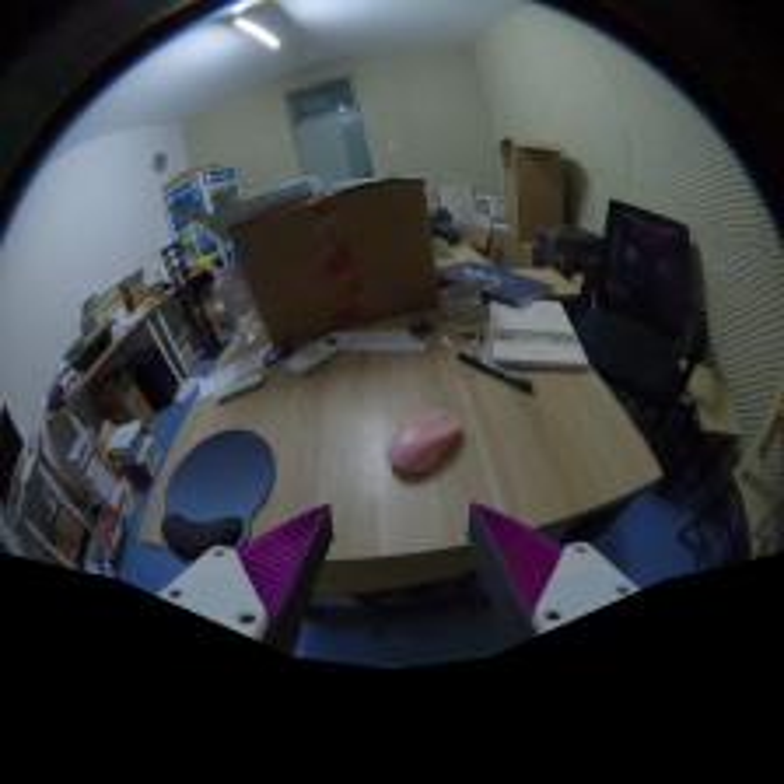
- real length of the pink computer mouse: 9.7 centimetres
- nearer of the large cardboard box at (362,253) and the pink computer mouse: The pink computer mouse
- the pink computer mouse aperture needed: 6.2 centimetres
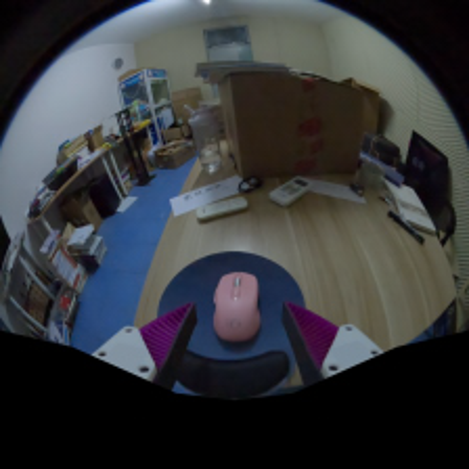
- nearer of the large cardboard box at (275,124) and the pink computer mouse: The pink computer mouse
